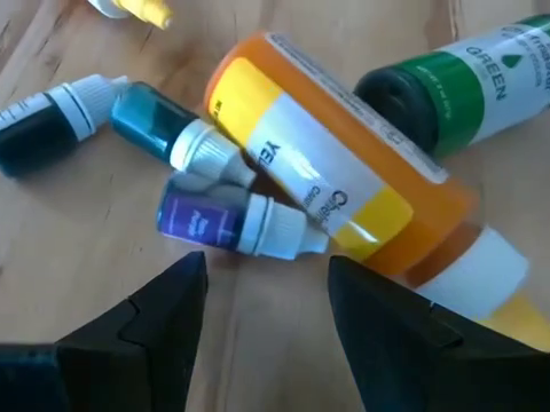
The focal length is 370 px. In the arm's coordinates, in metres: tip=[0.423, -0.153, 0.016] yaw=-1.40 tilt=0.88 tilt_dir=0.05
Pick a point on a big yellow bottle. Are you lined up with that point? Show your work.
Big yellow bottle: pixel (352, 198)
Spot straight below the gripper: (273, 273)
Offset right in the picture ≈ 0.014 m
Offset up in the picture ≈ 0.011 m
Picture right, in the arm's axes = (cos(yaw), sin(yaw)) = (cos(-1.40), sin(-1.40)) = (0.170, -0.985)
Picture up, in the arm's axes = (-sin(yaw), cos(yaw)) = (0.985, 0.170)
Move = offset right · picture right + offset up · picture up = 0.014 · (0.170, -0.985) + 0.011 · (0.985, 0.170) = (0.013, -0.012) m
New position = tip + move = (0.423, -0.153) + (0.013, -0.012) = (0.436, -0.165) m
Distance to move = √(0.013² + (-0.012)²) = 0.018 m
Lined up (within 0.02 m)? 0.018 < 0.02, so yes
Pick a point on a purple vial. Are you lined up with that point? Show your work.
Purple vial: pixel (228, 223)
Spot straight below the gripper: (273, 273)
Offset right in the picture ≈ -0.016 m
Offset up in the picture ≈ 0.009 m
Picture right, in the arm's axes = (cos(yaw), sin(yaw)) = (cos(-1.40), sin(-1.40)) = (0.170, -0.985)
Picture up, in the arm's axes = (-sin(yaw), cos(yaw)) = (0.985, 0.170)
Move = offset right · picture right + offset up · picture up = -0.016 · (0.170, -0.985) + 0.009 · (0.985, 0.170) = (0.006, 0.017) m
New position = tip + move = (0.423, -0.153) + (0.006, 0.017) = (0.429, -0.136) m
Distance to move = √(0.006² + 0.017²) = 0.018 m
Lined up (within 0.02 m)? 0.018 < 0.02, so yes
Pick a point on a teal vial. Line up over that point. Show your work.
Teal vial: pixel (159, 123)
Spot straight below the gripper: (273, 273)
Offset right in the picture ≈ -0.037 m
Offset up in the picture ≈ 0.040 m
Picture right, in the arm's axes = (cos(yaw), sin(yaw)) = (cos(-1.40), sin(-1.40)) = (0.170, -0.985)
Picture up, in the arm's axes = (-sin(yaw), cos(yaw)) = (0.985, 0.170)
Move = offset right · picture right + offset up · picture up = -0.037 · (0.170, -0.985) + 0.040 · (0.985, 0.170) = (0.033, 0.043) m
New position = tip + move = (0.423, -0.153) + (0.033, 0.043) = (0.456, -0.110) m
Distance to move = √(0.033² + 0.043²) = 0.054 m
Lined up before moving (within 0.02 m)? 0.054 ≥ 0.02, so no
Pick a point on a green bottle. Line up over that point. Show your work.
Green bottle: pixel (477, 78)
Spot straight below the gripper: (273, 273)
Offset right in the picture ≈ 0.057 m
Offset up in the picture ≈ 0.051 m
Picture right, in the arm's axes = (cos(yaw), sin(yaw)) = (cos(-1.40), sin(-1.40)) = (0.170, -0.985)
Picture up, in the arm's axes = (-sin(yaw), cos(yaw)) = (0.985, 0.170)
Move = offset right · picture right + offset up · picture up = 0.057 · (0.170, -0.985) + 0.051 · (0.985, 0.170) = (0.060, -0.047) m
New position = tip + move = (0.423, -0.153) + (0.060, -0.047) = (0.483, -0.200) m
Distance to move = √(0.060² + (-0.047)²) = 0.076 m
Lined up before moving (within 0.02 m)? 0.076 ≥ 0.02, so no
